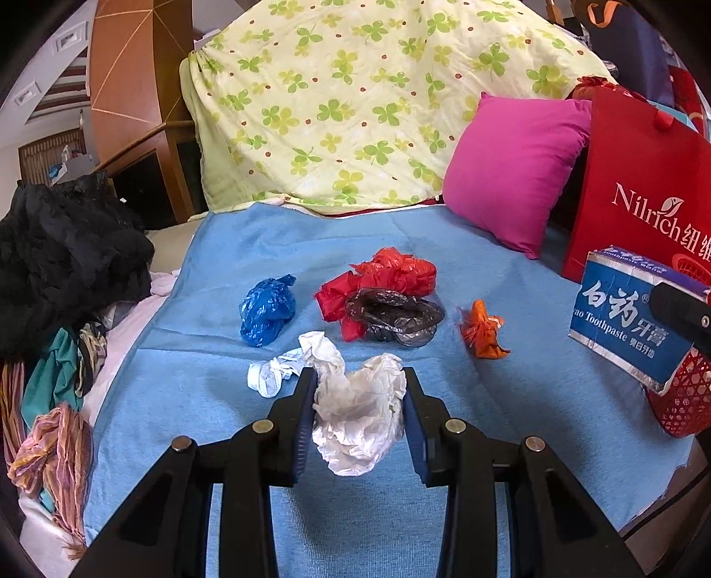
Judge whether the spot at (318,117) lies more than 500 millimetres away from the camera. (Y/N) Y
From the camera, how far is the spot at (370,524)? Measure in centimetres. 15.7 centimetres or so.
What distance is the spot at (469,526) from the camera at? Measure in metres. Depth: 0.041 metres.
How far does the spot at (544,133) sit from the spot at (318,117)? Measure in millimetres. Best guess: 741 millimetres.
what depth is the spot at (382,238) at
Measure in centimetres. 55.2 centimetres from the camera.
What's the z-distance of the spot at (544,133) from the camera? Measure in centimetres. The spot at (544,133) sits about 33.6 centimetres away.
